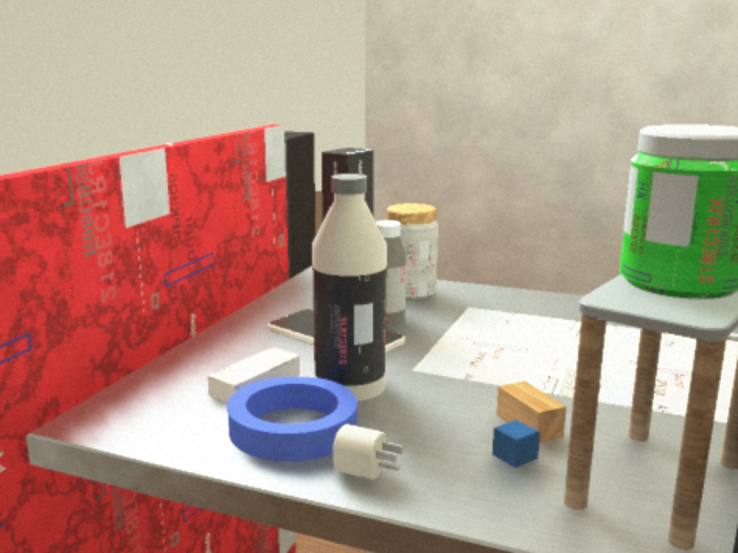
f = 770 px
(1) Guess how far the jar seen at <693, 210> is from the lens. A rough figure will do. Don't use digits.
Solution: forty-seven centimetres
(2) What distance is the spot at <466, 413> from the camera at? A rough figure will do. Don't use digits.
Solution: sixty-six centimetres
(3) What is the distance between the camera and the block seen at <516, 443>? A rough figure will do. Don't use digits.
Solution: fifty-seven centimetres
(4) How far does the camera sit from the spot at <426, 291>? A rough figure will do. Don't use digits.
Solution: ninety-six centimetres
